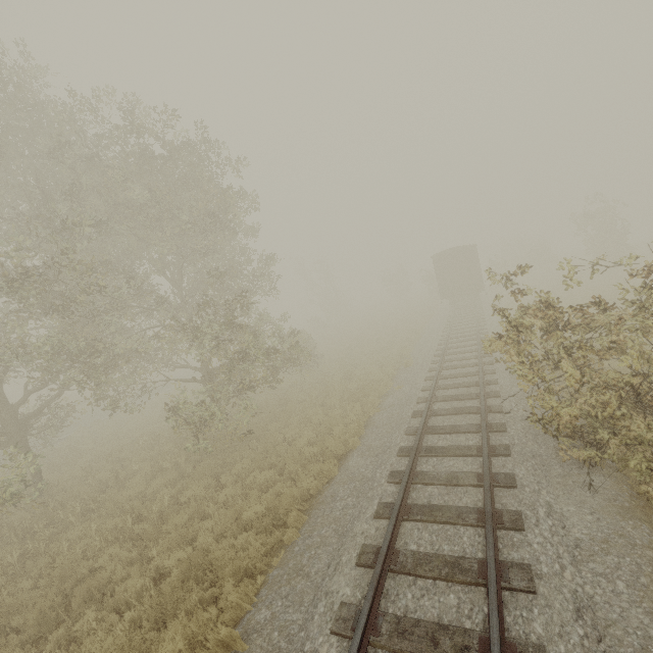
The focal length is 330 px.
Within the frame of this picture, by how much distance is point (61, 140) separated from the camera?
9672 millimetres

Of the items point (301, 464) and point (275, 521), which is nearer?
point (275, 521)

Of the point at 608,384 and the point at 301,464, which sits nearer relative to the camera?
the point at 608,384

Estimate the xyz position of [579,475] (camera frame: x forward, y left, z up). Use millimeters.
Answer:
(6125, -4737, -2804)

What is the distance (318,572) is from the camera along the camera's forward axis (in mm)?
5492

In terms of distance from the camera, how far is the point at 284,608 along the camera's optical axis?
5.02 metres

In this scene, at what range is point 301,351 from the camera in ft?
45.2

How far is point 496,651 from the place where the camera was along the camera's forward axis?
349 centimetres

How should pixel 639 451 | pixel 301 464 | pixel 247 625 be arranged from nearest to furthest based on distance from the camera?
pixel 247 625 < pixel 639 451 < pixel 301 464

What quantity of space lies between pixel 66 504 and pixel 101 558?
15.1 ft

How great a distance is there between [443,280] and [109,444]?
2465 centimetres

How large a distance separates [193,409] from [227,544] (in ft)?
13.8

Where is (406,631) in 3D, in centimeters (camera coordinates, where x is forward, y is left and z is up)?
(407, -100, -380)

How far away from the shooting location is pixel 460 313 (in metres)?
24.5

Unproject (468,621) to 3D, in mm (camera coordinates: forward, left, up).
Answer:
(4051, -1766, -3665)

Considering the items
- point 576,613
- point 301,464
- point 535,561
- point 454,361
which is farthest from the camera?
point 454,361

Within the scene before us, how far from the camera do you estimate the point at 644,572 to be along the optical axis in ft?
13.9

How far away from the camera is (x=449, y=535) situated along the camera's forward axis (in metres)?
5.38

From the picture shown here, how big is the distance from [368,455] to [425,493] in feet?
7.76

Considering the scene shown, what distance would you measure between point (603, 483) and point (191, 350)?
11.0 meters

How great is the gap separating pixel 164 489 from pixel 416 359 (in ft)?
39.2

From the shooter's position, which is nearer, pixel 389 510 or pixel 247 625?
pixel 247 625
